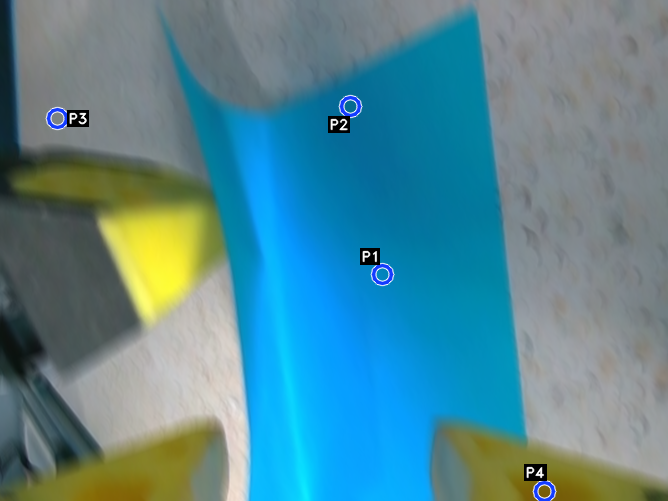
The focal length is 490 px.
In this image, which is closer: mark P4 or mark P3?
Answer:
mark P4
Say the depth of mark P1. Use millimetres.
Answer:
168
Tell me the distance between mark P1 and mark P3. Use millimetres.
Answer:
415
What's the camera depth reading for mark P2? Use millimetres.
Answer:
175
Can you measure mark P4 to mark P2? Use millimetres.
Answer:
138
